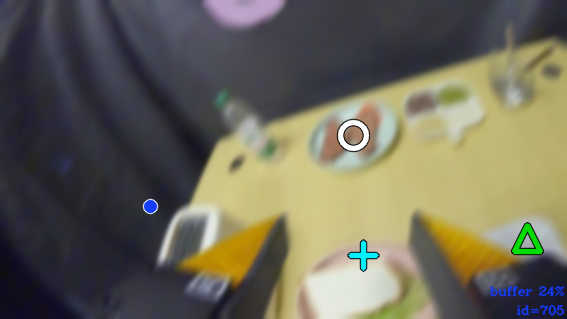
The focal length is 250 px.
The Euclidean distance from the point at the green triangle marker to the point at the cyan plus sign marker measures 238mm.
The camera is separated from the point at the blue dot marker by 828mm.
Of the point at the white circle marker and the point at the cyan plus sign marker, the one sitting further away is the point at the white circle marker.
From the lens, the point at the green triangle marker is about 201mm away.
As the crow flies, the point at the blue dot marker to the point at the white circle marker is 761mm.
